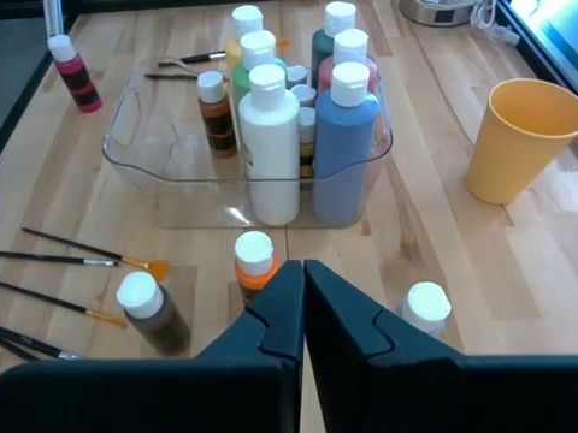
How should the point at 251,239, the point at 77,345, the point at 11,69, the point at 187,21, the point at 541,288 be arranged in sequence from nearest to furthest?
the point at 251,239
the point at 77,345
the point at 541,288
the point at 187,21
the point at 11,69

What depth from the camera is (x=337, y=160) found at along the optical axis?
12.89 inches

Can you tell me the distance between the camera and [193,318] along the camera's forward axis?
0.351 m

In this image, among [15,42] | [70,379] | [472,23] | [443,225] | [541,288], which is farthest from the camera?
[15,42]

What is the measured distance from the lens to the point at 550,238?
0.393 m

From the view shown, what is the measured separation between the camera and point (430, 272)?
0.374 metres

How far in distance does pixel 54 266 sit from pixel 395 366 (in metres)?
0.416

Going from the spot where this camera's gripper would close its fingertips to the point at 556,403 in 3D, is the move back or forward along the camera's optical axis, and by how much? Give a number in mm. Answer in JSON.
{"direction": "back", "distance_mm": 74}

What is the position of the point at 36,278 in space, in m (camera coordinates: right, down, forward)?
(-0.253, 0.062, 0.376)

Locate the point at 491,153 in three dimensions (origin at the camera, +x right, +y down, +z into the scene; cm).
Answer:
(19.1, -6.0, 37.2)

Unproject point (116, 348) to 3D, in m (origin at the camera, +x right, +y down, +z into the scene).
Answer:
(-0.152, 0.116, 0.335)

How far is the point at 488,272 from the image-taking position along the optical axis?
0.373 meters

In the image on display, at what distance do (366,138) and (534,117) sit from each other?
197 mm

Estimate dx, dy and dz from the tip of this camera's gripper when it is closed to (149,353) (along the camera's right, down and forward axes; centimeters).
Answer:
(-12.7, 10.1, 22.3)

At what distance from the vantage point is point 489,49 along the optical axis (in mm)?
588

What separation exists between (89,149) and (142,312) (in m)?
0.314

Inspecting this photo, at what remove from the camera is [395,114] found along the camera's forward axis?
20.01 inches

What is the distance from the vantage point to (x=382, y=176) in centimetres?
44.6

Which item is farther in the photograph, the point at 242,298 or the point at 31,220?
the point at 31,220

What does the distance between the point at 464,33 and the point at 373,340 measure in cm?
68.6

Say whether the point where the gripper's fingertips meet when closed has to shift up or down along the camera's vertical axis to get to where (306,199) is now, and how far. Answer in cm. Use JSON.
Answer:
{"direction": "up", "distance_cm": 3.5}

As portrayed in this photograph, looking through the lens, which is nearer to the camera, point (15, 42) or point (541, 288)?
point (541, 288)

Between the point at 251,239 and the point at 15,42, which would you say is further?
the point at 15,42

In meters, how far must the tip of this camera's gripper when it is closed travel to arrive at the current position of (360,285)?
0.269

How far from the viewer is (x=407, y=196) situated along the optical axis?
428mm

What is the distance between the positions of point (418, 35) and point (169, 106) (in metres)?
0.403

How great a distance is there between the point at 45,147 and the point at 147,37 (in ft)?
0.893
